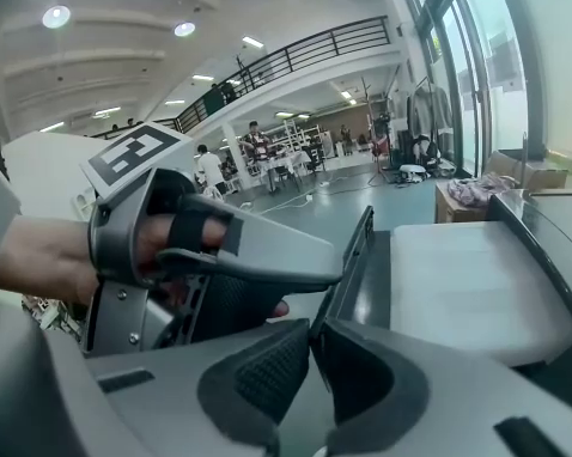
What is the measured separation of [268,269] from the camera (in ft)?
0.297

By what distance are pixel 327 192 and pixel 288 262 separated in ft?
10.494

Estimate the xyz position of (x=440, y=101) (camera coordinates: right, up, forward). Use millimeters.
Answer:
(2052, 1810, 1617)

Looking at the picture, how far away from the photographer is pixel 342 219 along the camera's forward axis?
2.056 meters

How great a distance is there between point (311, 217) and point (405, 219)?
1217mm

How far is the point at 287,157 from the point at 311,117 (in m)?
2.222

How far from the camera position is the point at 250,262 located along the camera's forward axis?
8.9 centimetres

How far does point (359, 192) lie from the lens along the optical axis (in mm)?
2615

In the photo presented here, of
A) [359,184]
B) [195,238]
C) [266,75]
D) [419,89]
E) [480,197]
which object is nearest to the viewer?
[195,238]

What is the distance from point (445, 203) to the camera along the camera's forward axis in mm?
797

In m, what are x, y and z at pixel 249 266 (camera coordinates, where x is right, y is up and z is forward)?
(-0.018, -0.018, 0.088)

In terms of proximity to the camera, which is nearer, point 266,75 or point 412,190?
point 412,190

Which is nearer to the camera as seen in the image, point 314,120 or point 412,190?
point 412,190

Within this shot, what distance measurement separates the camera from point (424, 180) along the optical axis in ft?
7.100

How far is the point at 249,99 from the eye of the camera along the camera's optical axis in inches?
174.96

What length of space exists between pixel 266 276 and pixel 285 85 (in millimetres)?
5359

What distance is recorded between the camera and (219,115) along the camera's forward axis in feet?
16.319

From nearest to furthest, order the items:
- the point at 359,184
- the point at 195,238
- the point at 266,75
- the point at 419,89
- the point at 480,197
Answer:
the point at 195,238 → the point at 480,197 → the point at 419,89 → the point at 359,184 → the point at 266,75

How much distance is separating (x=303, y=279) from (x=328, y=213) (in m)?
2.310

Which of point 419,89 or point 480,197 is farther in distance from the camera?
point 419,89

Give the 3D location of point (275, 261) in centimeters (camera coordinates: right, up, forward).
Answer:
(-0.5, -1.7, 9.3)

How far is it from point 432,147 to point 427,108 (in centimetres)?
57.8

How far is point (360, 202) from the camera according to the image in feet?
7.426
